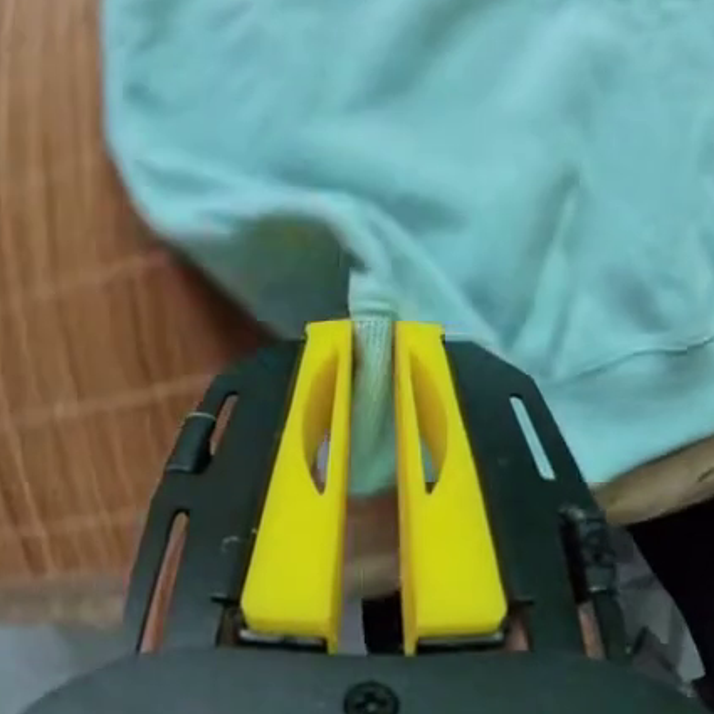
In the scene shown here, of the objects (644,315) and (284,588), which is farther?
(644,315)

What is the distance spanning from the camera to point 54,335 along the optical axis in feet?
0.746

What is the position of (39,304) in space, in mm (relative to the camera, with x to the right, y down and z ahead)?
(-174, -27, 225)

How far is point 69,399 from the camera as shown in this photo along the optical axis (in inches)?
9.11

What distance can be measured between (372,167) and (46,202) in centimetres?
17.8

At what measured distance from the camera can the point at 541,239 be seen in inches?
8.91

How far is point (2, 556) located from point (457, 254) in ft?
1.069

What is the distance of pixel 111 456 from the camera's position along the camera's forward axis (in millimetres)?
235

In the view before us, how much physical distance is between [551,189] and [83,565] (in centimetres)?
33.9

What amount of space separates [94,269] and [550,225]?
23.9cm

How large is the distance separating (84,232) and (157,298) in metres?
0.055

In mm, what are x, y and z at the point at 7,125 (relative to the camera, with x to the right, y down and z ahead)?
(-205, -132, 212)

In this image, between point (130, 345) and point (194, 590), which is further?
point (130, 345)

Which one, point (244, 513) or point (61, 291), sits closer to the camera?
point (244, 513)

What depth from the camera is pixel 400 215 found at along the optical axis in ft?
0.723

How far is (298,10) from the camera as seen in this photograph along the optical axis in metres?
0.211

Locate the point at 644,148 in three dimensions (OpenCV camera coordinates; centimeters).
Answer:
(16.5, -11.8, 22.5)

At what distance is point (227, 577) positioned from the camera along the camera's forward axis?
67 millimetres

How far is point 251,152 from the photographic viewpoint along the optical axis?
0.707 feet

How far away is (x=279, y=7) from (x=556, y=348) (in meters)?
0.234

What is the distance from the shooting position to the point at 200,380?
23.4 centimetres
